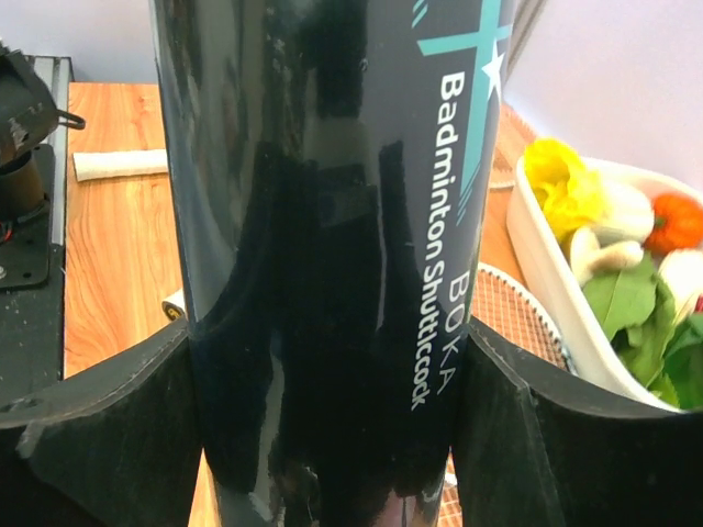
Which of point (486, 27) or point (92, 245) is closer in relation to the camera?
point (486, 27)

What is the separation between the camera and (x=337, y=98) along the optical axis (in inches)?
2.72

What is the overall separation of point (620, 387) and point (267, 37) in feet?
1.364

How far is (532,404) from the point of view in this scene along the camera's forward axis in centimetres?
8.0

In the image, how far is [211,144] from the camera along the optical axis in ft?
0.251

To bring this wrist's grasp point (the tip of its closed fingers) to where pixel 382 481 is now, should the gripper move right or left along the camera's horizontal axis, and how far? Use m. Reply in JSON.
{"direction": "right", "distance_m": 0.020}

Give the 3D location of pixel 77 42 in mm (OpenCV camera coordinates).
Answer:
(-375, -303, 619)

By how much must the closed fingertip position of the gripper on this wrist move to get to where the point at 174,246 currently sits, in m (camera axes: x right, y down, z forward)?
(-0.164, -0.034, 0.313)

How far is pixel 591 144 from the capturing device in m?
0.758

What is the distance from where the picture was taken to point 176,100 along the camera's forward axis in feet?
0.258

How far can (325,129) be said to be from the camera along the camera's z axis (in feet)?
0.233

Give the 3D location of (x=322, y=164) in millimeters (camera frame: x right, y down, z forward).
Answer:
(-5, -15, 73)

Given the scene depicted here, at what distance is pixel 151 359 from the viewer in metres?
0.098

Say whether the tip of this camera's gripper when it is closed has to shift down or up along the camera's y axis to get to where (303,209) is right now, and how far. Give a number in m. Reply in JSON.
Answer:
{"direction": "up", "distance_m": 0.026}

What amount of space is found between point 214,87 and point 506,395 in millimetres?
75

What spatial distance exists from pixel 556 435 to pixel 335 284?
0.041 m

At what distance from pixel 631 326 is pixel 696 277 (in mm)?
199

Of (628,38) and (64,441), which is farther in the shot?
(628,38)

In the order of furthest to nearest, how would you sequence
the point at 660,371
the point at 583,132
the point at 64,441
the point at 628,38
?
the point at 583,132
the point at 628,38
the point at 660,371
the point at 64,441

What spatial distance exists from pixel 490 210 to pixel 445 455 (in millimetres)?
551

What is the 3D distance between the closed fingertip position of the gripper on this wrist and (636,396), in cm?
33.9

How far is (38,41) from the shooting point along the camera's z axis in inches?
23.70

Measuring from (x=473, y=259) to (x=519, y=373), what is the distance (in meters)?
0.024

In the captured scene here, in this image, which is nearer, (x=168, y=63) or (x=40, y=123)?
(x=168, y=63)

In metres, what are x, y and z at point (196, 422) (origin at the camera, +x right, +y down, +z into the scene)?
(-0.042, 0.043, 0.125)

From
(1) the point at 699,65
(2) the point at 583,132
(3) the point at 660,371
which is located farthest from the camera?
(2) the point at 583,132

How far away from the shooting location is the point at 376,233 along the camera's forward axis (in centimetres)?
7.9
